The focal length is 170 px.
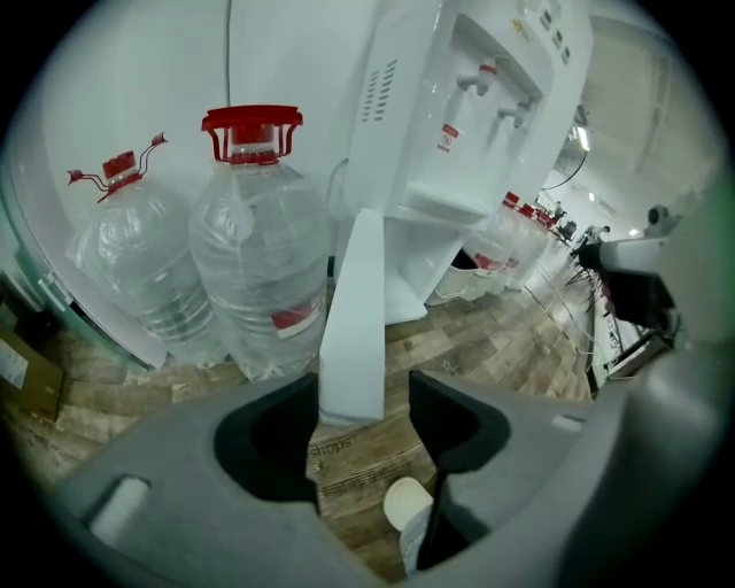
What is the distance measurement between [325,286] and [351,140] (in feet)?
1.253

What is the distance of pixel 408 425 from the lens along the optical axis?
0.394 m

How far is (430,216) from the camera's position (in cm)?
29.3

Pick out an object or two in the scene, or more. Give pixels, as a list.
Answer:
- water dispenser (459, 138)

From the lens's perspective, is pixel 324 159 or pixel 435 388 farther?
pixel 324 159

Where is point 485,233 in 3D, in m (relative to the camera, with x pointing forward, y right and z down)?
(0.573, 0.456, -0.220)

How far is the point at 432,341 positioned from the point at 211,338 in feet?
2.196

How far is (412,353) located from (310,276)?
431mm

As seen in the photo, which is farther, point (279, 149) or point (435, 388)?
point (279, 149)

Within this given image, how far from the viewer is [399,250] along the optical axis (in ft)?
2.033

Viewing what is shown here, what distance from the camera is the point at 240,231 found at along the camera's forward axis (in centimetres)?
17.2

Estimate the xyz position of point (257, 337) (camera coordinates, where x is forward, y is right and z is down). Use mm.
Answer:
(310, -218, 93)

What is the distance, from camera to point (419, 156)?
0.761ft

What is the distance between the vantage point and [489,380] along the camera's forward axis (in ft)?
1.713

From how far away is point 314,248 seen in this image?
0.267m

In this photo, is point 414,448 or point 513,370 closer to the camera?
point 414,448

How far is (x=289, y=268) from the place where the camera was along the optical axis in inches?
9.47

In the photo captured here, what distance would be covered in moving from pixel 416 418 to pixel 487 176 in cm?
43.5
